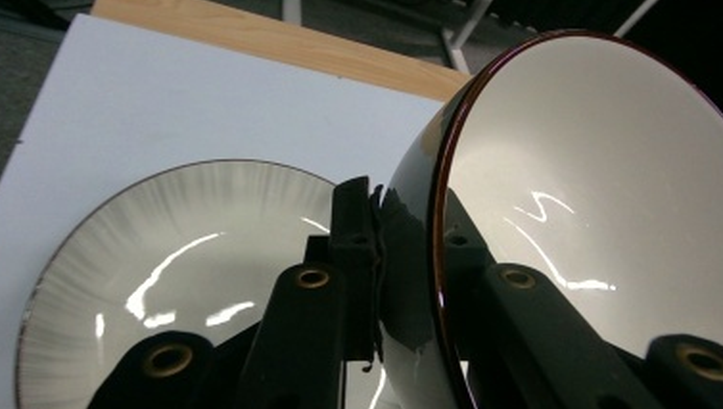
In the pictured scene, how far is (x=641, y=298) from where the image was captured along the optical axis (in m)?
0.16

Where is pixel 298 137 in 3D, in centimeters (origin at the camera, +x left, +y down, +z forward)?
(4.6, -4.9, 30.0)

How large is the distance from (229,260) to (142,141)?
95 mm

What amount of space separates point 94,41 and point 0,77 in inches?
36.05

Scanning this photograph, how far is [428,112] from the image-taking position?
0.39m

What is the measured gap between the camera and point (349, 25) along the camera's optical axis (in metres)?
1.62

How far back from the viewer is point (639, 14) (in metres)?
1.96

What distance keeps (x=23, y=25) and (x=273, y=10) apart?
0.75 m

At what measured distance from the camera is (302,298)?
67 mm

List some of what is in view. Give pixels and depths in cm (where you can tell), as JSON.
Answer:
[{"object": "plate", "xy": [156, 256], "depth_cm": 20.4}, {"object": "bowl", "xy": [606, 189]}]

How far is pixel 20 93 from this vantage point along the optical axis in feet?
2.98

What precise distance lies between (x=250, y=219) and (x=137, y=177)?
0.226ft

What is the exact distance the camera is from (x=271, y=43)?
0.39 metres

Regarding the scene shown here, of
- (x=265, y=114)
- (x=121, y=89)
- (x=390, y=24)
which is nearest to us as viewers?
(x=121, y=89)

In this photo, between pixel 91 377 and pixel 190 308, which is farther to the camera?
pixel 190 308

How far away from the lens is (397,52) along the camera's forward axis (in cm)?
164.7

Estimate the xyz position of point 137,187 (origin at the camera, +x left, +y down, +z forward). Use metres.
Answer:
(0.107, -0.008, 0.194)
